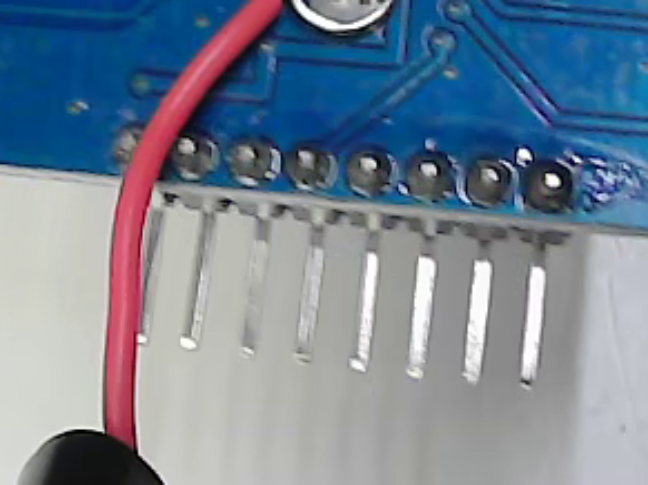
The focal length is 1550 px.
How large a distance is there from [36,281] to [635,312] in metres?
0.084

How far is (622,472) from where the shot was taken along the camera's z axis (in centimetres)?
20.1

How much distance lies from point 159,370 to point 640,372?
0.217 ft

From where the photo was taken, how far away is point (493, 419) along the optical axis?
205 millimetres

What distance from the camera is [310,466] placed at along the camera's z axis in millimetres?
207

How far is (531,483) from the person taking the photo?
0.663 ft

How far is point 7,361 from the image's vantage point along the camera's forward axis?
216 millimetres

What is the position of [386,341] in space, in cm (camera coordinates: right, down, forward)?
(0.8, 1.3, 20.9)

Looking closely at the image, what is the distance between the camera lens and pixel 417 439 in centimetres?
20.6

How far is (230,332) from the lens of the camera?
212 millimetres

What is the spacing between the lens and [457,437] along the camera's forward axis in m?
0.205

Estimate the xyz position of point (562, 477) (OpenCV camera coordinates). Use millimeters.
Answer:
(32, 32, 202)

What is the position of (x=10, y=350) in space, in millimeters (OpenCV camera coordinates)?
(-45, 16, 216)

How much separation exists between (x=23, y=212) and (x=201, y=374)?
0.036 metres

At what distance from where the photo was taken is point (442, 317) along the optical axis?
20.9 cm
